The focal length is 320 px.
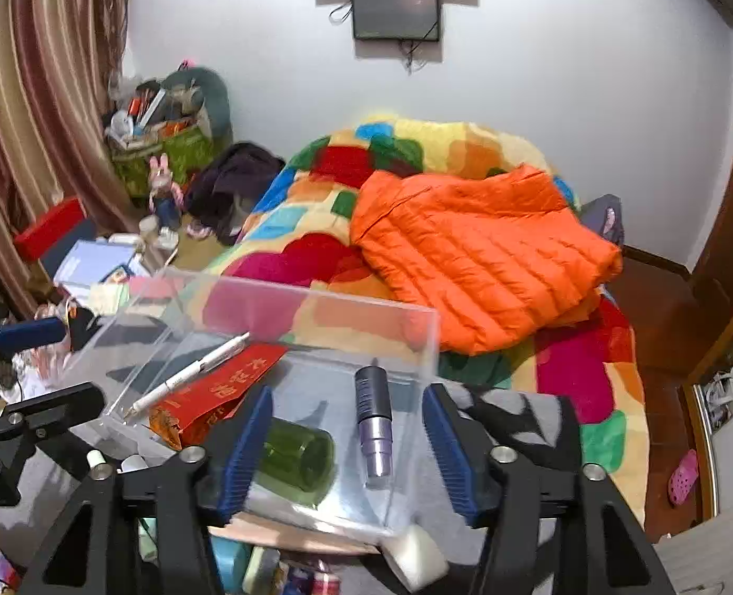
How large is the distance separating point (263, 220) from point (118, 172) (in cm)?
150.1

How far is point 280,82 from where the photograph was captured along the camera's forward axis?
1406 millimetres

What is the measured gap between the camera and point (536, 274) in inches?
16.30

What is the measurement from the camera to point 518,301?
404mm

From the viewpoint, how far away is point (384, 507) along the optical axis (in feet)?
0.61

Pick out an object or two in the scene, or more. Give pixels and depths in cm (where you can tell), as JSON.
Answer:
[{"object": "red tea packet", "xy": [217, 390], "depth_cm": 22.6}, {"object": "purple-and-black tube", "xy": [374, 425], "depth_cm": 21.3}, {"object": "white pen", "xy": [193, 372], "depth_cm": 25.1}, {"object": "green bottle", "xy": [298, 456], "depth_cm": 16.5}, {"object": "clear plastic box", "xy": [404, 314]}]

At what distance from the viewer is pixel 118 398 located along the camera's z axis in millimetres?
220

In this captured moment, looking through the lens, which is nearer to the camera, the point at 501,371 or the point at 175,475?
the point at 175,475

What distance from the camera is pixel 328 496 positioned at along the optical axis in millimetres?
192

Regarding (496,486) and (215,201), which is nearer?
(496,486)

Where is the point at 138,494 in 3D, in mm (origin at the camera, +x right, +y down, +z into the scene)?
(-56, 49, 55)

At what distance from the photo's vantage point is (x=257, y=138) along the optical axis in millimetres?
1647

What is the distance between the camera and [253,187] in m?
0.88

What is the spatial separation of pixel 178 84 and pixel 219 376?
191.7 cm

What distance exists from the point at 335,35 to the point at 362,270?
142.6 cm

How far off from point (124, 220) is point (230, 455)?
6.512ft

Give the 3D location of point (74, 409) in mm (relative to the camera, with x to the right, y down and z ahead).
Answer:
(-128, 49, 93)

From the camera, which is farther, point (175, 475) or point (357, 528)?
point (357, 528)
